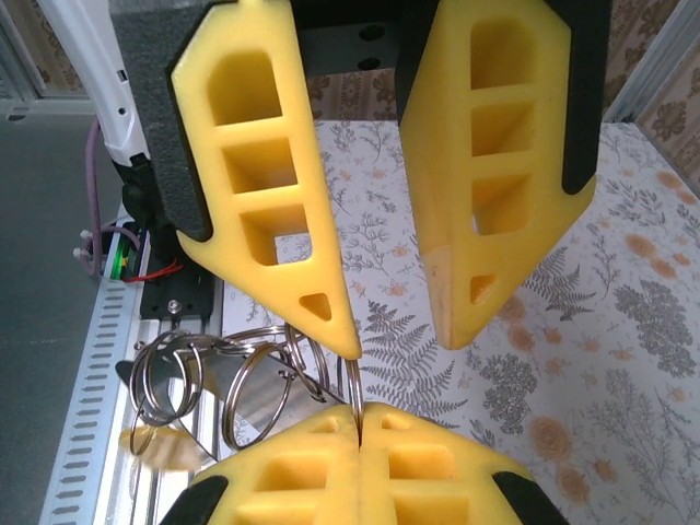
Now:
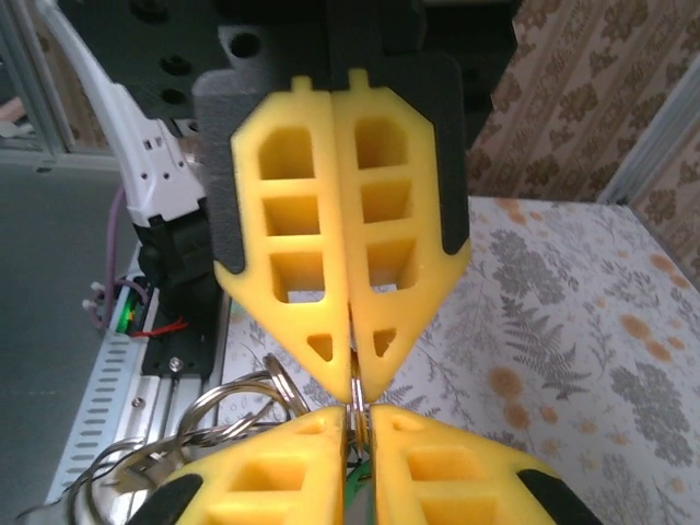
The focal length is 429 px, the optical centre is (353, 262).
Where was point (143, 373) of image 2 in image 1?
[142, 317]
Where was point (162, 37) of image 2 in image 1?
moved
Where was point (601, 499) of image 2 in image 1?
[604, 411]
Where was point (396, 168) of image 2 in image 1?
moved
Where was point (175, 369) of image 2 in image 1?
[174, 311]
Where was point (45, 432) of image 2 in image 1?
[51, 379]
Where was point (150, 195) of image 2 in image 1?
[130, 131]
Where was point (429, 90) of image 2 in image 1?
moved
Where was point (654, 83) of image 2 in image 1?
out of view
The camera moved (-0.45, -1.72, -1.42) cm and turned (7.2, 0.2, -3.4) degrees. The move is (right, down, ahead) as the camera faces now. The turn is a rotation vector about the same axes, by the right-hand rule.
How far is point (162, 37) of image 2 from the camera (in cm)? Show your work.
Same point in image 1: it moved, so can't triangulate
Depth: about 8.9 cm
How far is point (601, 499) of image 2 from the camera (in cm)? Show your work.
Same point in image 1: (604, 411)
Lens distortion: small
With the camera's turn undone = (604, 411) rotated by (-7.2, -0.2, 3.4) degrees = (605, 490)
Parallax in y = 490 - 499 = -9 px, too small to triangulate
Depth: about 42.1 cm
